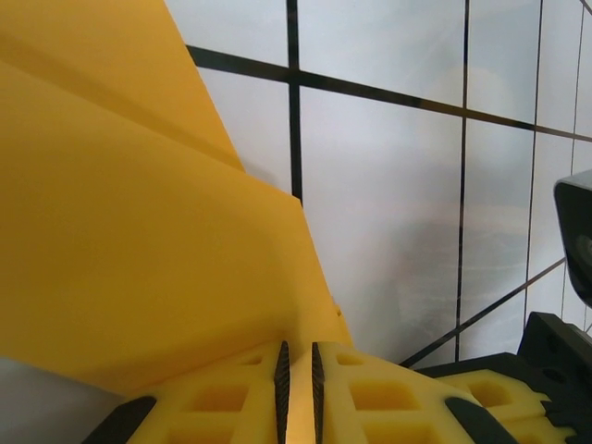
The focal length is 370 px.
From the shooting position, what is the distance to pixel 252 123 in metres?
0.087

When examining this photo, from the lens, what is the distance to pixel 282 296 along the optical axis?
95 mm

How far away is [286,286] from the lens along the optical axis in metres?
0.095

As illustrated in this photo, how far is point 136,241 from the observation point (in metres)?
0.070

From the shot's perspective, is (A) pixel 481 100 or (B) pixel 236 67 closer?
(B) pixel 236 67

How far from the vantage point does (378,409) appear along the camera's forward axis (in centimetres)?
7.2

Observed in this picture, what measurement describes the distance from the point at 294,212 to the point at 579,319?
39.6 centimetres

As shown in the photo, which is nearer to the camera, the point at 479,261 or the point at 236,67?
the point at 236,67

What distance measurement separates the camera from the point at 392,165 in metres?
0.126

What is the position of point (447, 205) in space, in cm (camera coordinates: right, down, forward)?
(6.5, -0.8, 15.5)

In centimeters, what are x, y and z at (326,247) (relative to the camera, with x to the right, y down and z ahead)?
(0.9, 0.7, 10.7)

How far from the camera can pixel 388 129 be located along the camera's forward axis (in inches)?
4.85

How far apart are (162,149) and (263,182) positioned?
0.026 meters

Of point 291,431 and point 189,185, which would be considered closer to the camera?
point 189,185

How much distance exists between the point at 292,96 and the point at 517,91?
168 mm

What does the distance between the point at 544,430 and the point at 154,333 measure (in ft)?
0.331

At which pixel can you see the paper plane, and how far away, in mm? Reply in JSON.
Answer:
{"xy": [139, 231], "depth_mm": 70}

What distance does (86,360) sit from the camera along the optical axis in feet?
0.218
